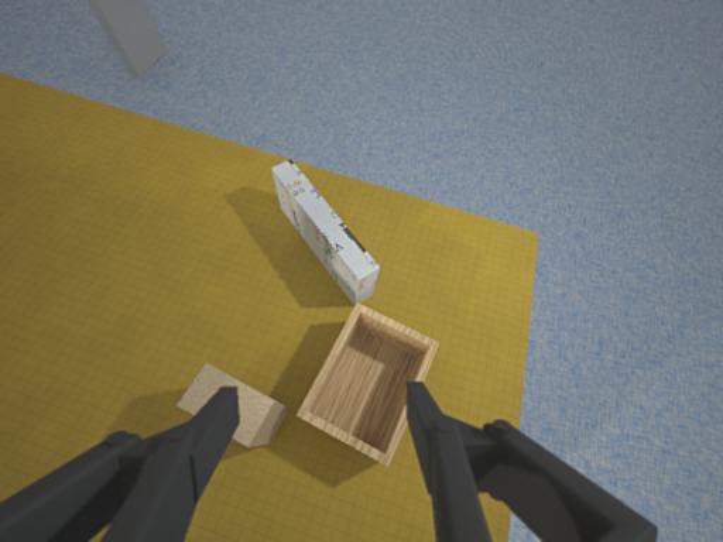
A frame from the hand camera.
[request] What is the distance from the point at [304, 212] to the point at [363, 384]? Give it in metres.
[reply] Roughly 0.238 metres
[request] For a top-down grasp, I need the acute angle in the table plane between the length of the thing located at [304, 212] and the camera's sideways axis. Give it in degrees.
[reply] Roughly 54°
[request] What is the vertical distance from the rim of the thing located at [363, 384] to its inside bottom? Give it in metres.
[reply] Roughly 0.068 metres
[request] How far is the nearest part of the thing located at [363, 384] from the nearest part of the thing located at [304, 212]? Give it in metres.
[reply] Roughly 0.022 metres
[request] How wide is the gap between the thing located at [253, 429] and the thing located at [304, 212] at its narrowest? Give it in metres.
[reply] Roughly 0.159 metres
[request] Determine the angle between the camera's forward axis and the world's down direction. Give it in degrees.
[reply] Roughly 26°
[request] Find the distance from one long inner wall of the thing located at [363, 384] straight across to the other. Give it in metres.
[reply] Roughly 0.090 metres
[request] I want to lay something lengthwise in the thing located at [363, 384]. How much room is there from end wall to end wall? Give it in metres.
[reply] Roughly 0.124 metres
